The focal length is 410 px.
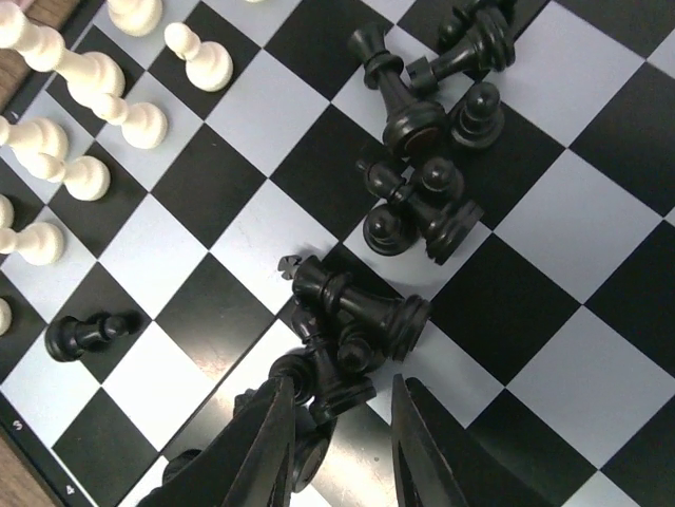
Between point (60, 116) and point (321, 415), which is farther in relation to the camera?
point (60, 116)

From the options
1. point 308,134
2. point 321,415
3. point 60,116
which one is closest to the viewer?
point 321,415

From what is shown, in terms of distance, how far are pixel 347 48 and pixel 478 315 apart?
9.3cm

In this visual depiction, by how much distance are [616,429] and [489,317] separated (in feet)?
0.144

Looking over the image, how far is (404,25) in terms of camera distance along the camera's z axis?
0.129 meters

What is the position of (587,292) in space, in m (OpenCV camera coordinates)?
(0.070, 0.011, 0.114)

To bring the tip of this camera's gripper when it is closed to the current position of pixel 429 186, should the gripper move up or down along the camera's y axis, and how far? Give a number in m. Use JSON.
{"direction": "up", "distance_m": 0.052}

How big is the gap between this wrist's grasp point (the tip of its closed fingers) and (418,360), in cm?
3.6

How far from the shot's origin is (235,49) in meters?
0.140

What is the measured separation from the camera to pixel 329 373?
11.3cm

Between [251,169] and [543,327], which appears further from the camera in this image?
[251,169]

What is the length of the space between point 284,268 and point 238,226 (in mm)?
24

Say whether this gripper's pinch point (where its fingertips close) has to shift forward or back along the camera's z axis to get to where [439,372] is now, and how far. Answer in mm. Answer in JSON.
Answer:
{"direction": "forward", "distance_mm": 26}

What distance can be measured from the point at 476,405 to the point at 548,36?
110 millimetres

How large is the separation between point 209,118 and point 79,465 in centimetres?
13.1

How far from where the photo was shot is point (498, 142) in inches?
4.76

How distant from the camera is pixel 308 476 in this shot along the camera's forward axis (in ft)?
0.390

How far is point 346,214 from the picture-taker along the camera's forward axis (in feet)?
0.423

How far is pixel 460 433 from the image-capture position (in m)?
0.066

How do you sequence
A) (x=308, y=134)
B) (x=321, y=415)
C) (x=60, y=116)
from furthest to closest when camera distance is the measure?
(x=60, y=116) → (x=308, y=134) → (x=321, y=415)

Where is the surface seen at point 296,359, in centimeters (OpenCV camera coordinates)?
(-1.2, 3.2, 12.3)

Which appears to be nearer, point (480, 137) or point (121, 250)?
point (480, 137)

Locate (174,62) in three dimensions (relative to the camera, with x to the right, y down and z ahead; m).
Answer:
(-0.057, -0.068, 0.145)

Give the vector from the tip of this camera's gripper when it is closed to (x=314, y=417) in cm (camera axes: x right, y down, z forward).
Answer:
(-0.7, 1.0, 1.7)

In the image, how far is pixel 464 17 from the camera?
4.61 inches

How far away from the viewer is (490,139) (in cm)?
11.6
